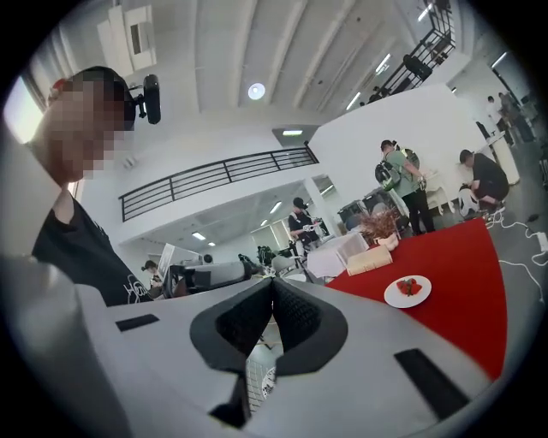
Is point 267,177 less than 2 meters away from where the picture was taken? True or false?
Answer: False
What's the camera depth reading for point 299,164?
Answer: Estimated at 4.04 meters.
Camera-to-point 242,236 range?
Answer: Roughly 5.63 meters.
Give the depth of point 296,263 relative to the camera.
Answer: Looks like 2.36 meters.
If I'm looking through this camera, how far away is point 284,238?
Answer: Close to 5.76 meters.
